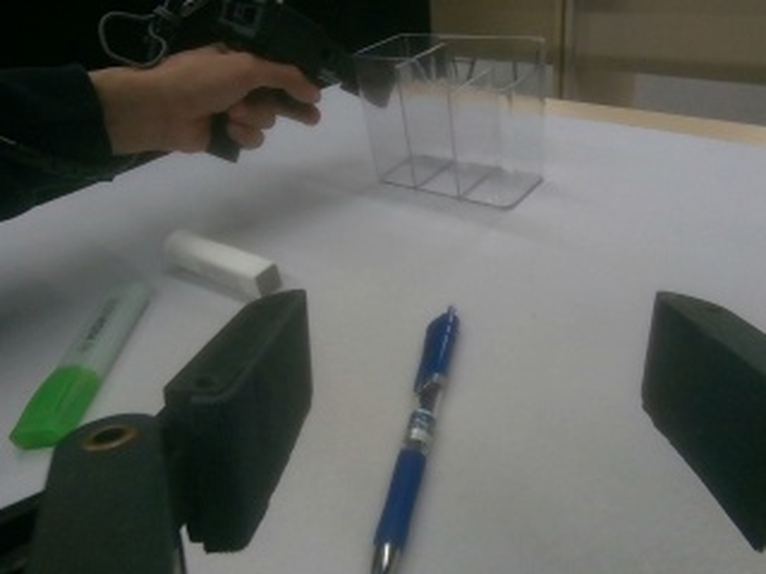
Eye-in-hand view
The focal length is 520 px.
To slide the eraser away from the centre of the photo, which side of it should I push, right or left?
right
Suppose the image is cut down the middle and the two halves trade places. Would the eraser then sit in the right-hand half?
yes
